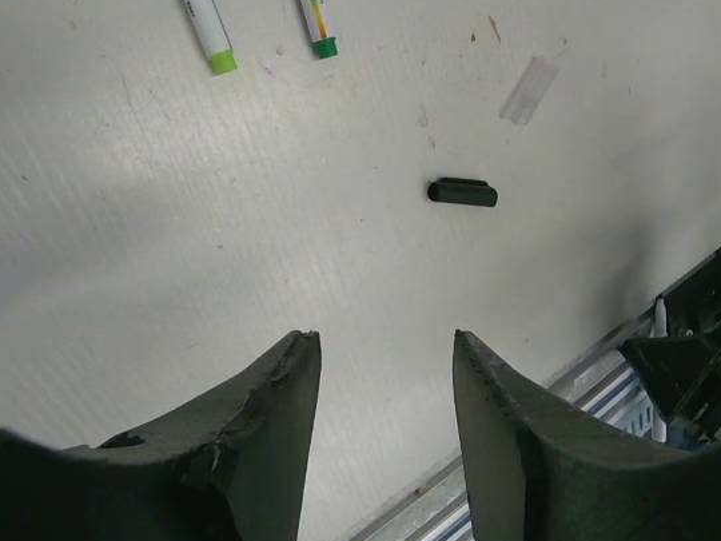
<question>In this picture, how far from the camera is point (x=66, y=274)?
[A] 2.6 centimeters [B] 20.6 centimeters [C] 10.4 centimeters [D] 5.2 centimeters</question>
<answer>[B] 20.6 centimeters</answer>
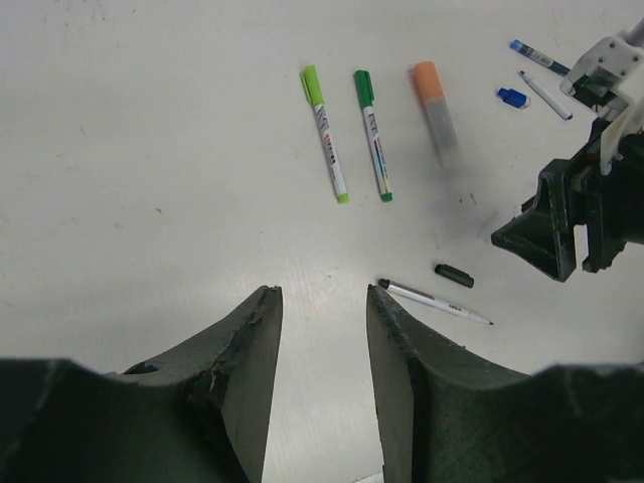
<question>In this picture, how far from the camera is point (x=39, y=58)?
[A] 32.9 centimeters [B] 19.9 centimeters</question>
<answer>[A] 32.9 centimeters</answer>
